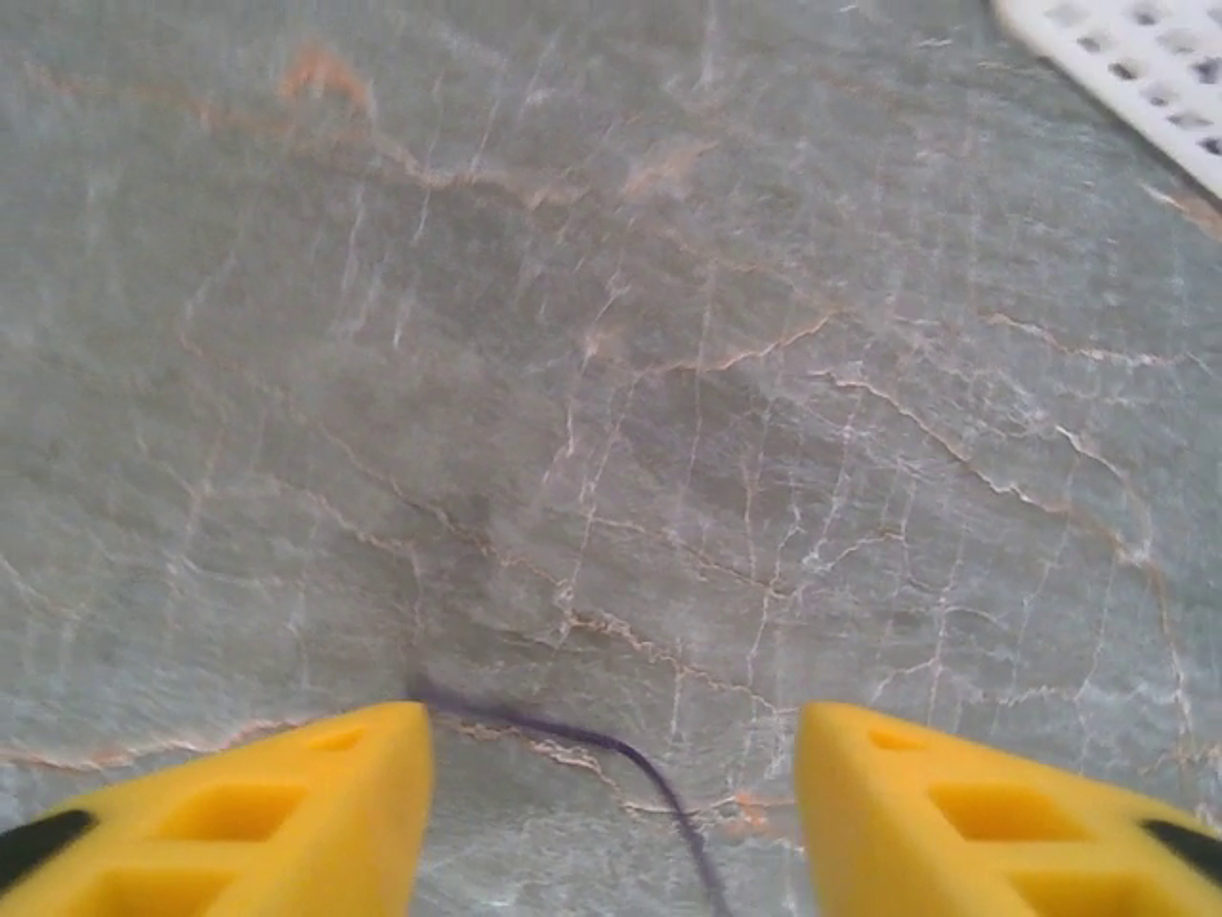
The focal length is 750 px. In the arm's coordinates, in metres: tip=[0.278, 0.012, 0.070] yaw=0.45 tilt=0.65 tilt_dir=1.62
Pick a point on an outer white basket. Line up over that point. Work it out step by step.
Outer white basket: at (1142, 56)
Spot straight below the gripper: (529, 673)
Error right in the picture ~ 0.142 m
Error up in the picture ~ 0.140 m
Picture right, in the arm's axes = (cos(yaw), sin(yaw)) = (cos(0.45), sin(0.45)) = (0.900, 0.435)
Picture up, in the arm's axes = (-sin(yaw), cos(yaw)) = (-0.435, 0.900)
Move = error right * picture right + error up * picture up = 0.142 * (0.900, 0.435) + 0.140 * (-0.435, 0.900) = (0.067, 0.188) m
Target = tip + move = (0.278, 0.012) + (0.067, 0.188) = (0.345, 0.200) m
Length of the move = sqrt(0.067**2 + 0.188**2) = 0.200 m
Lined up before the move (within 0.02 m)? 0.200 >= 0.02, so no
